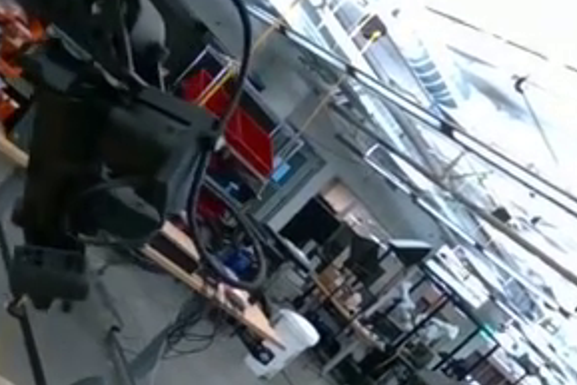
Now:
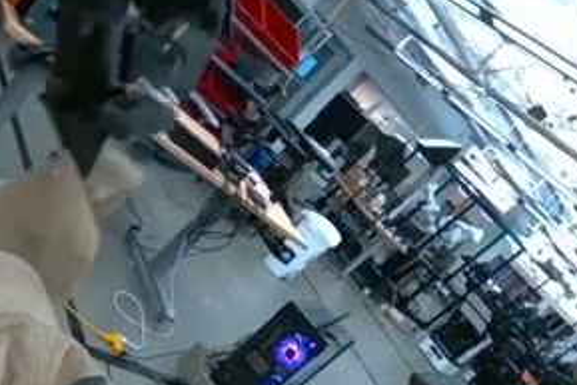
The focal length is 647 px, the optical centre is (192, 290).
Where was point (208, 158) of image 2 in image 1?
[187, 262]
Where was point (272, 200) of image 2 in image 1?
[250, 301]
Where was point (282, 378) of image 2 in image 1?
out of view
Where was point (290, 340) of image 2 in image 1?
out of view
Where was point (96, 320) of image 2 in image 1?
out of view
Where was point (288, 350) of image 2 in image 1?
out of view
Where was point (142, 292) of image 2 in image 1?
out of view
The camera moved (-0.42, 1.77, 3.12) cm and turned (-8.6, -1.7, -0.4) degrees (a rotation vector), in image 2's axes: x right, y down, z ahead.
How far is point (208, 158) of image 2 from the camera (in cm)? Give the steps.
In image 1: (187, 262)
Lens distortion: small
With the camera's turn undone = (187, 262) rotated by (8.6, 1.7, 0.4) degrees = (207, 163)
Parallax in y = 163 - 158 = 5 px, too small to triangulate
Estimated depth ≈ 289.9 cm
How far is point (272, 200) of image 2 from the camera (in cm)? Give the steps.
In image 1: (250, 301)
Lens distortion: small
With the camera's turn undone = (250, 301) rotated by (8.6, 1.7, 0.4) degrees = (270, 204)
Parallax in y = 204 - 200 = 4 px, too small to triangulate
Estimated depth ≈ 333.4 cm
